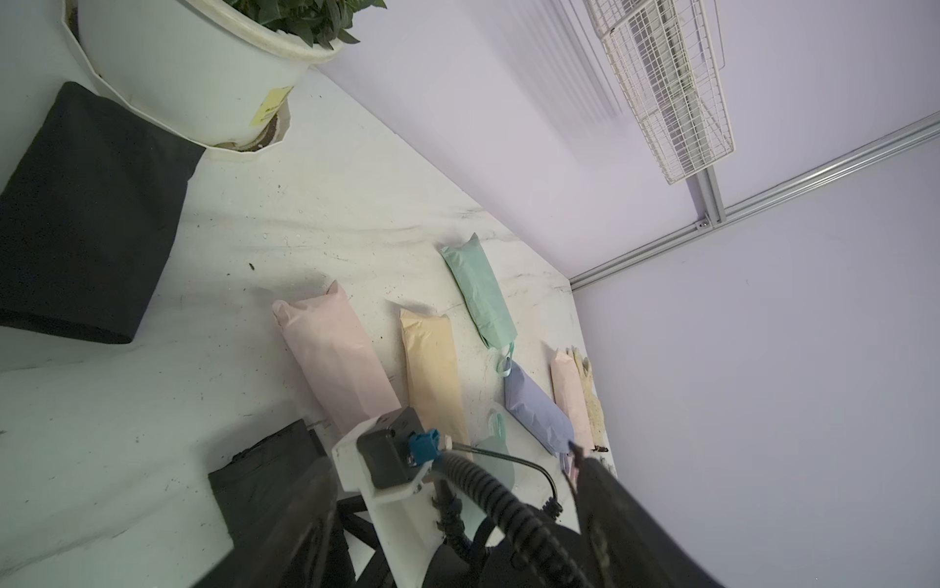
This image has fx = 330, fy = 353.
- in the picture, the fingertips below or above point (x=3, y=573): above
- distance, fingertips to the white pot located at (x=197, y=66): 0.303 metres
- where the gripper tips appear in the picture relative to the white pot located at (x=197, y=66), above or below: below
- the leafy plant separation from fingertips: 0.301 metres
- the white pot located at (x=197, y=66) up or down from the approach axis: up
